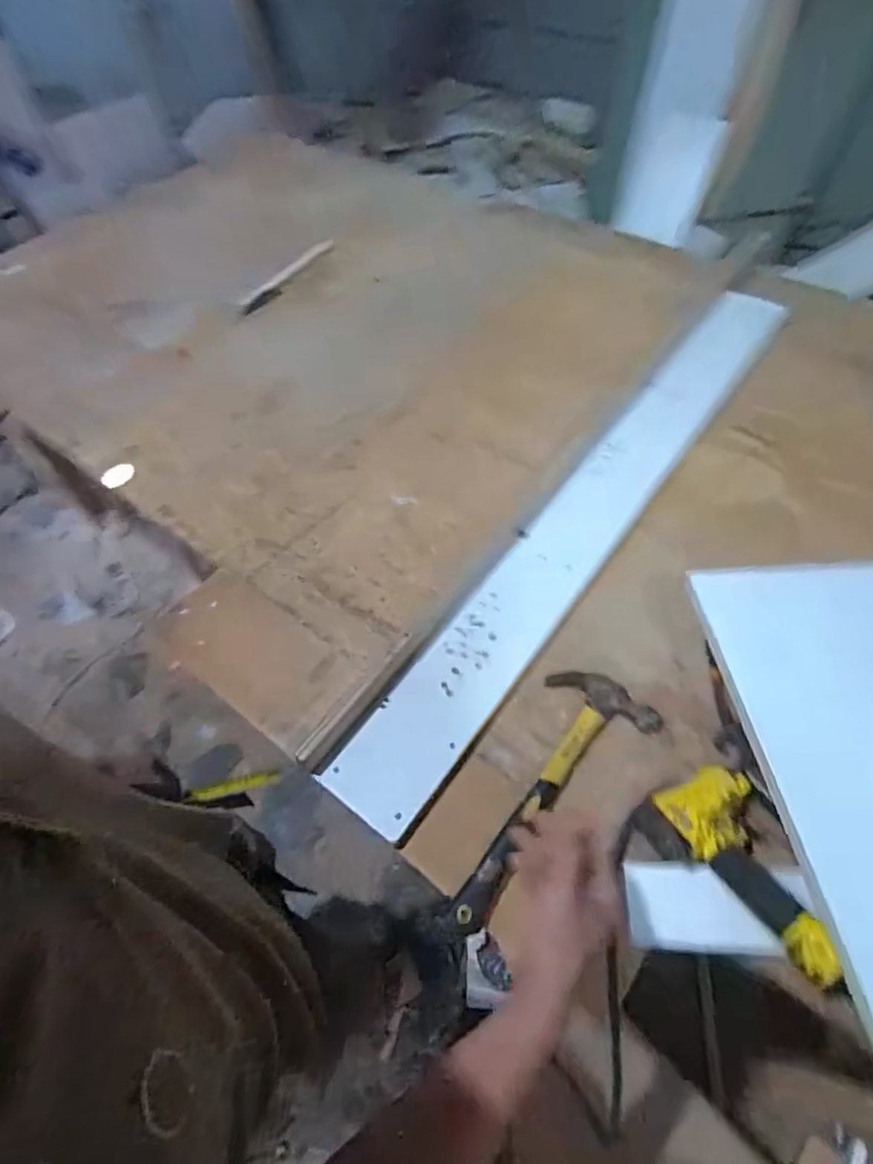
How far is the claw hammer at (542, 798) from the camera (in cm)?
65.0
